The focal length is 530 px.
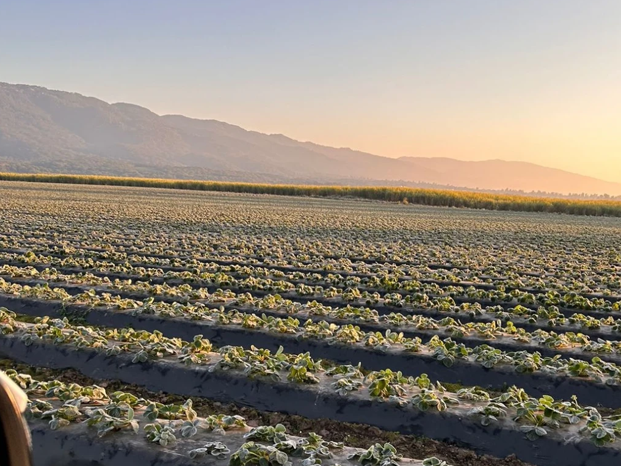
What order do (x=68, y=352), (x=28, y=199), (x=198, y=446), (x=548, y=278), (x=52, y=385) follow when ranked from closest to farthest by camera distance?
(x=198, y=446)
(x=52, y=385)
(x=68, y=352)
(x=548, y=278)
(x=28, y=199)

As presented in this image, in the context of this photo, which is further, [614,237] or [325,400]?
[614,237]

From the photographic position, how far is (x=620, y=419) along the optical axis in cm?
521

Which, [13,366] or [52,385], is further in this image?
[13,366]

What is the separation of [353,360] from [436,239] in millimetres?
17126

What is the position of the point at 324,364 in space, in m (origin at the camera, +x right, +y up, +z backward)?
(0.21, -1.96, -7.95)

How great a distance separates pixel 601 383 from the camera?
6.72 metres

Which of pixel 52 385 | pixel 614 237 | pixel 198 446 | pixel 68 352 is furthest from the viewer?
pixel 614 237

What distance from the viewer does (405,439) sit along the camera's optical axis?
5778 millimetres

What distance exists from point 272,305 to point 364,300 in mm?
2144

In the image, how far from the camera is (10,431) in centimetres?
187

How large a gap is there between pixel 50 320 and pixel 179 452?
18.6ft

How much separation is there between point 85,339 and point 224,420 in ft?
11.6

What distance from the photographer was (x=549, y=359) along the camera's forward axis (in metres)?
7.38

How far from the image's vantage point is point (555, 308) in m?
10.6

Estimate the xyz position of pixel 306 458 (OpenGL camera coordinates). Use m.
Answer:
(-0.04, -1.95, -4.62)

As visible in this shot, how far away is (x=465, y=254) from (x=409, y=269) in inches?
177

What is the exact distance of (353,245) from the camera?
67.5 feet

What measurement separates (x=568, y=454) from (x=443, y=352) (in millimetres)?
2475

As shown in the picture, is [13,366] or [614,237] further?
[614,237]

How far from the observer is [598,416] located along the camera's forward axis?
5306 millimetres

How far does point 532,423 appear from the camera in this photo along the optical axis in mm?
5454

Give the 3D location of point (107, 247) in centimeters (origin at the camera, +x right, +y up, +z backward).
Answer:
(-677, -47, -1800)
